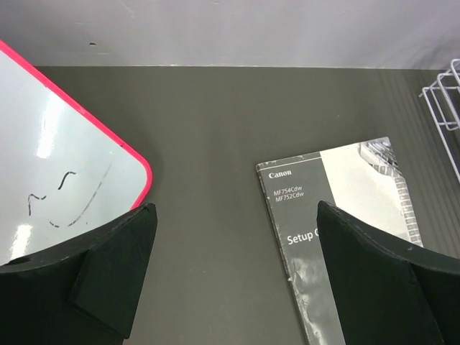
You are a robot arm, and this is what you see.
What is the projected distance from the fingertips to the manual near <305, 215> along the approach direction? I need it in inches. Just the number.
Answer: 3.8
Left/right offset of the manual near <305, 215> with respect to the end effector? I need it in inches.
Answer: 3.3 right
